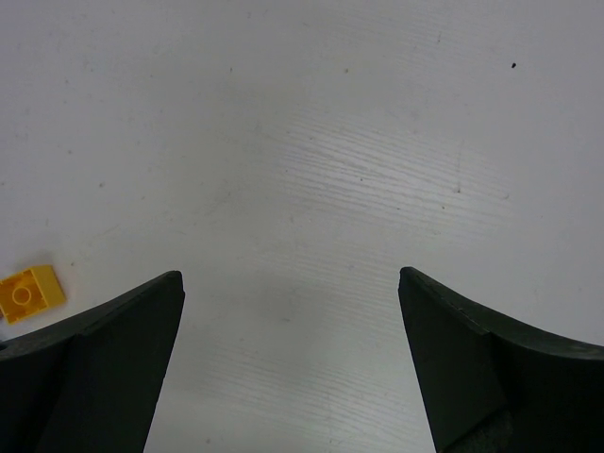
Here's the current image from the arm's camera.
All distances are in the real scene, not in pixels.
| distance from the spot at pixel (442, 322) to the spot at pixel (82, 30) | 12.7 inches |
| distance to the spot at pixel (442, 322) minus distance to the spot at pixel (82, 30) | -6.9 inches |
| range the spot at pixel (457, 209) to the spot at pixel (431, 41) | 5.1 inches |
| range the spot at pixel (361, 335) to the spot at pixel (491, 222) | 5.1 inches |
